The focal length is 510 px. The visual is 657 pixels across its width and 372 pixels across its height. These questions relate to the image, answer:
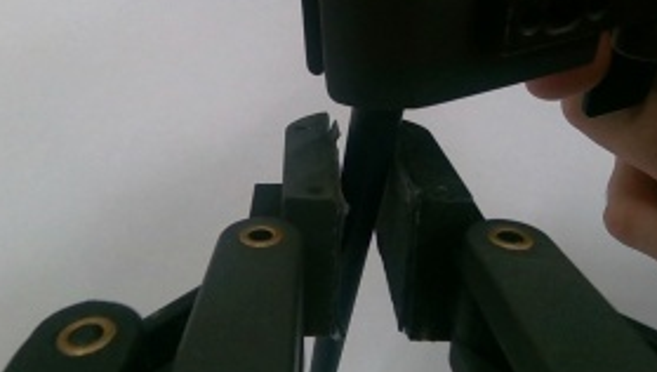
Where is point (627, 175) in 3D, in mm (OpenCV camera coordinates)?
(82, -3, 145)

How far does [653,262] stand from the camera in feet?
0.90

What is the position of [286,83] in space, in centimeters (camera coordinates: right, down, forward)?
(-2.7, -6.5, 32.2)

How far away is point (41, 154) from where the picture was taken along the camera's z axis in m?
0.24

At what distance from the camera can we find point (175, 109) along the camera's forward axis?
0.28 meters

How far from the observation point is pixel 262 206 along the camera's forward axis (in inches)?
3.51

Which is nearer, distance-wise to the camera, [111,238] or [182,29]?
[111,238]

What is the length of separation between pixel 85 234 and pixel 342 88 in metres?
0.18

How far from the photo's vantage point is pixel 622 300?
251mm

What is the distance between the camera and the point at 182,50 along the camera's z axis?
327mm

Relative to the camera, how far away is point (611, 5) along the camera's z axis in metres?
0.07

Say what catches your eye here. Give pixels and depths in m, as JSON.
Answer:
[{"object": "black handle", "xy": [363, 189], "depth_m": 0.090}]

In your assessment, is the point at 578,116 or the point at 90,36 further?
the point at 90,36

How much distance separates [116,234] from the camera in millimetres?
218

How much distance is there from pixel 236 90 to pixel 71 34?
4.60 inches

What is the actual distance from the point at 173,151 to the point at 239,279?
211 millimetres

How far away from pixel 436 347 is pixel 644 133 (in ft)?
0.40

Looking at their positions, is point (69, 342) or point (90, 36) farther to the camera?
point (90, 36)
